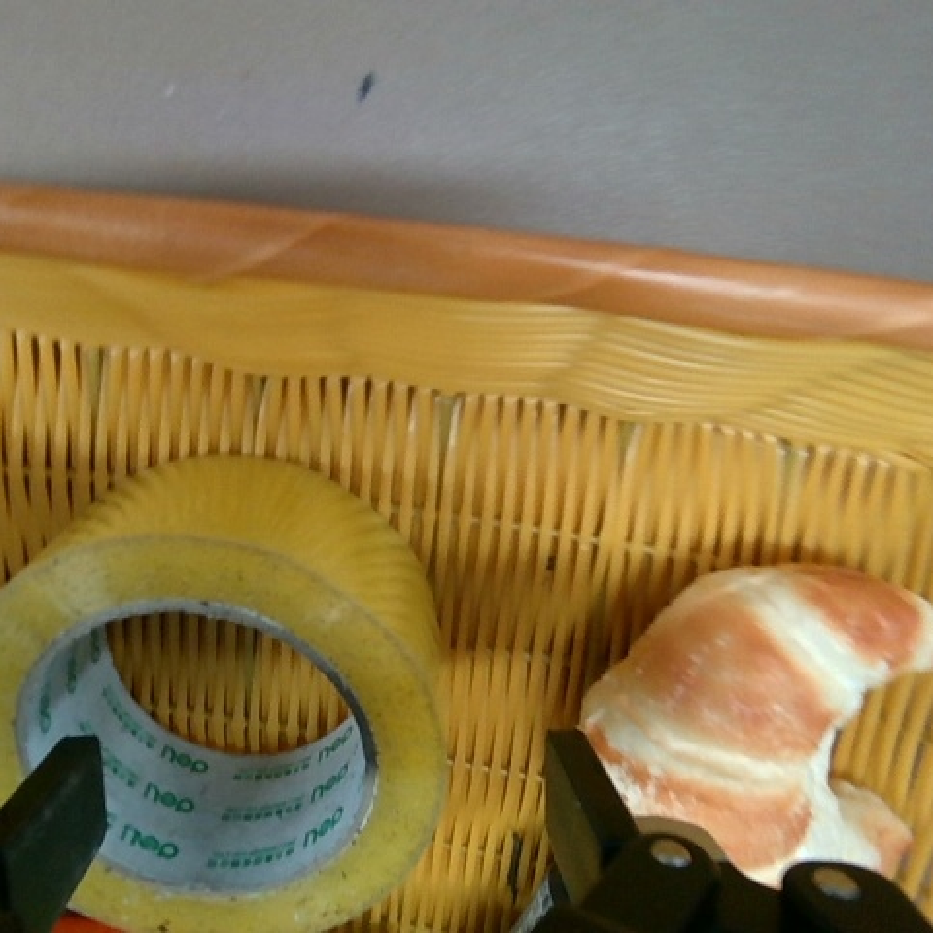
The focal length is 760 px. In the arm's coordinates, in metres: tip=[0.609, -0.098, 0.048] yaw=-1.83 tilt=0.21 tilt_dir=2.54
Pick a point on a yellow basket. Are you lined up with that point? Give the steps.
Yellow basket: at (589, 426)
Where the gripper would land: (345, 638)
Gap right in the picture ≈ 0.061 m
Gap up in the picture ≈ 0.060 m
Picture right, in the arm's axes = (cos(yaw), sin(yaw)) = (cos(-1.83), sin(-1.83)) = (-0.256, -0.967)
Picture up, in the arm's axes = (-sin(yaw), cos(yaw)) = (0.967, -0.256)
Move = gap right · picture right + gap up · picture up = 0.061 · (-0.256, -0.967) + 0.060 · (0.967, -0.256) = (0.042, -0.074) m
Goal = tip + move = (0.609, -0.098) + (0.042, -0.074) = (0.651, -0.172) m
Distance to move = √(0.042² + (-0.074)²) = 0.085 m
Lined up (within 0.02 m)? 0.085 ≥ 0.02, so no
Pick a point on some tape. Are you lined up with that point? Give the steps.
Tape: at (290, 840)
Where the gripper would land: (345, 638)
Gap right in the picture ≈ -0.011 m
Gap up in the picture ≈ -0.039 m
Picture right, in the arm's axes = (cos(yaw), sin(yaw)) = (cos(-1.83), sin(-1.83)) = (-0.256, -0.967)
Picture up, in the arm's axes = (-sin(yaw), cos(yaw)) = (0.967, -0.256)
Move = gap right · picture right + gap up · picture up = -0.011 · (-0.256, -0.967) + (-0.039) · (0.967, -0.256) = (-0.035, 0.021) m
Goal = tip + move = (0.609, -0.098) + (-0.035, 0.021) = (0.574, -0.077) m
Distance to move = √((-0.035)² + 0.021²) = 0.041 m
Lined up (within 0.02 m)? 0.041 ≥ 0.02, so no
